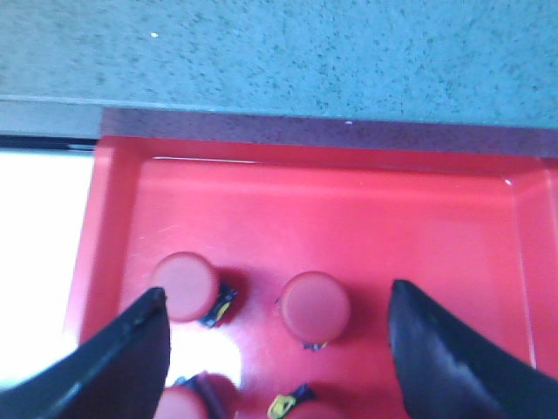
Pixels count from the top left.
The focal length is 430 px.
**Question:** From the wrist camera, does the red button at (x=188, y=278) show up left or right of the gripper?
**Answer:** Left, I think.

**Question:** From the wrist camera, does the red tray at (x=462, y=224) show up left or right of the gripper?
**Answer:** Right, I think.

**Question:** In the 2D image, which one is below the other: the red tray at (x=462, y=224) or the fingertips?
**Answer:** The fingertips appear below the red tray at (x=462, y=224) in the 2D image.

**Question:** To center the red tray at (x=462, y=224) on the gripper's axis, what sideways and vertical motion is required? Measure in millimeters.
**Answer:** Aligning the claw with the red tray at (x=462, y=224) in the gripper's frame takes 132 millimeters to the right and 57 millimeters down.

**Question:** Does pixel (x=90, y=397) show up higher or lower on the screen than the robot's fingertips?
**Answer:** Pixel (x=90, y=397) is lower in the photo.

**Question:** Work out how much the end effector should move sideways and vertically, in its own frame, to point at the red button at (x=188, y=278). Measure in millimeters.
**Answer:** It's 50 millimeters to the left and 49 millimeters down.

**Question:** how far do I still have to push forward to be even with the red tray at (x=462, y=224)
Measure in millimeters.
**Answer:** Around 193 millimeters to go.

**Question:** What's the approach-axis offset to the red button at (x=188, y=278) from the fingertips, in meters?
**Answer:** Still 0.101 meters.

